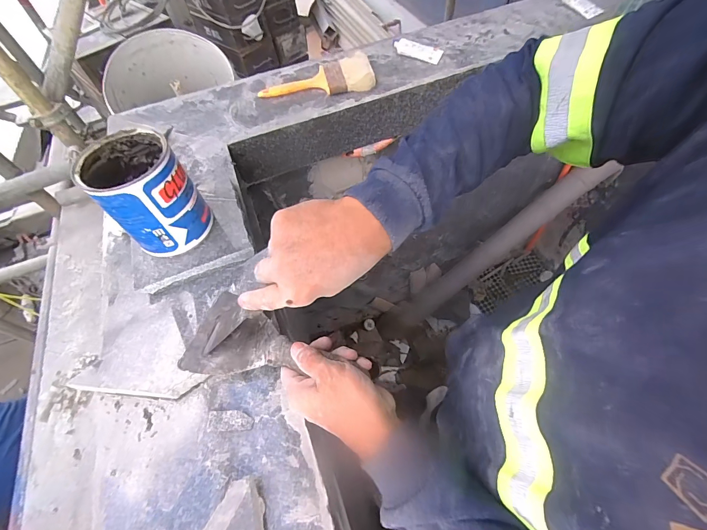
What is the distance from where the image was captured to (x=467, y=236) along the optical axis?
1.367m

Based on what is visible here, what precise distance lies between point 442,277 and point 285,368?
1.211m

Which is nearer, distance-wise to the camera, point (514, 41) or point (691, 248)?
point (691, 248)

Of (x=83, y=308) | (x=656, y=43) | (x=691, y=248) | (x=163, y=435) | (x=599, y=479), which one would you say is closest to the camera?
(x=691, y=248)

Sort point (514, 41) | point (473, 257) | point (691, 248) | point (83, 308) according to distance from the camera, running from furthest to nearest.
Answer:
point (473, 257) → point (83, 308) → point (514, 41) → point (691, 248)

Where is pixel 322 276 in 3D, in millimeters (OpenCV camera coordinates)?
(-24, 9, 264)

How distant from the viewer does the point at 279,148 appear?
62.3cm

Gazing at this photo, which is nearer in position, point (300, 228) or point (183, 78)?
point (300, 228)

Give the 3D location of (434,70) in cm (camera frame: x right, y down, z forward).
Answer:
(16.2, -38.6, 65.4)

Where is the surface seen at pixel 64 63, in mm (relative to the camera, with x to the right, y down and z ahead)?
(-726, -508, 831)

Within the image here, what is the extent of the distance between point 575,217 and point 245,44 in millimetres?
1660

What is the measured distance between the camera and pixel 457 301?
149.7 centimetres

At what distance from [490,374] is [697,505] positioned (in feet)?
0.558

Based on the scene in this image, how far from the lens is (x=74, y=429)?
713 millimetres

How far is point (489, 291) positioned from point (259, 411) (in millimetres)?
1452

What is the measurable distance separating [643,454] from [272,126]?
24.52 inches

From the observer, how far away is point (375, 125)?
2.181 feet

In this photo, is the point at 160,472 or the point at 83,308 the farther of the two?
the point at 83,308

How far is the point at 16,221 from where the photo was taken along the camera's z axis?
69.85 inches

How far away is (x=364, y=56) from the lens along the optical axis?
2.133 ft

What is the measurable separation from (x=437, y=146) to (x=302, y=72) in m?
0.536

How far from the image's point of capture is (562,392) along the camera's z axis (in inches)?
9.35

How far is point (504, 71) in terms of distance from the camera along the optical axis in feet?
0.959
